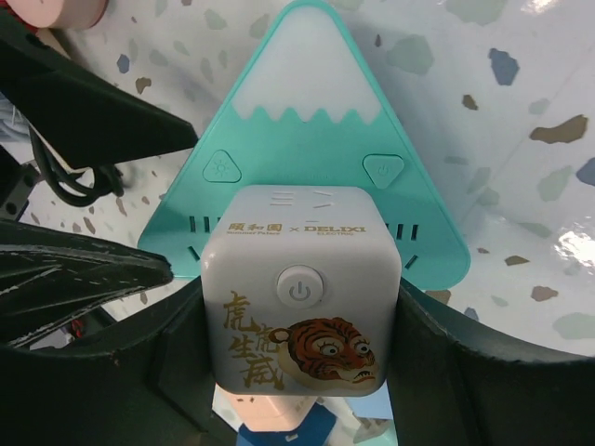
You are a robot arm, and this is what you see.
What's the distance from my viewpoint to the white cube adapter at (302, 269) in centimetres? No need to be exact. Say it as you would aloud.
ten centimetres
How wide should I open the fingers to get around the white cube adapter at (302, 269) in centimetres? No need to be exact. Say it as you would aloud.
five centimetres
